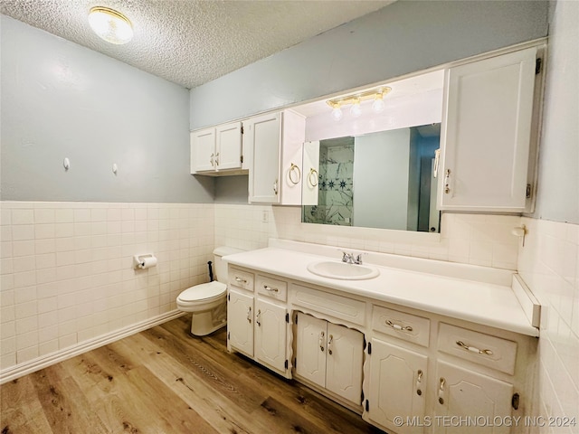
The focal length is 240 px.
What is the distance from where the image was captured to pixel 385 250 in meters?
1.74

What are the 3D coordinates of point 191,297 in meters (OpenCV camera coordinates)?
(-0.91, 0.75, 2.19)

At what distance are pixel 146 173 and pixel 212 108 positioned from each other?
954mm

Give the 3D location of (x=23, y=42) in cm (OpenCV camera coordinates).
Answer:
(-189, -125, 168)

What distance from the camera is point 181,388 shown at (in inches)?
64.4

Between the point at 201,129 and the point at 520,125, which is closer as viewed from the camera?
the point at 520,125

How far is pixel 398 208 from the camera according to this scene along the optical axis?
170cm

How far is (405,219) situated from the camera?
1.67 m

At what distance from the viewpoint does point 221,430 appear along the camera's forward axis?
4.39 ft

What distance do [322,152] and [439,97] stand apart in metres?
0.89

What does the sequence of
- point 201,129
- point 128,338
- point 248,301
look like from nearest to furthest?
1. point 248,301
2. point 128,338
3. point 201,129

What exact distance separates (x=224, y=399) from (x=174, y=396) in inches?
13.5

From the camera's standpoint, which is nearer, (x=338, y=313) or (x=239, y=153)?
(x=338, y=313)

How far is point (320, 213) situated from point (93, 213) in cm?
198

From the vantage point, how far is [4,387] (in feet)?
5.24

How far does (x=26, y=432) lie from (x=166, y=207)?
1803mm

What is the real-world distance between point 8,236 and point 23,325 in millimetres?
659

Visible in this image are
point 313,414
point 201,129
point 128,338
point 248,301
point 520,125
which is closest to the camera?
point 520,125

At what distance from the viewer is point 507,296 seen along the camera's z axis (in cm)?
119

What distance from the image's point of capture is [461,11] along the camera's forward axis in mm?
1239

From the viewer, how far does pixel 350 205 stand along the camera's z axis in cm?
193

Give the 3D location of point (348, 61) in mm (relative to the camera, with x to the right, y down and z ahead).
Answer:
(406, -1069, 1610)

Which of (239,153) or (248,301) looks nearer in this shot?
(248,301)
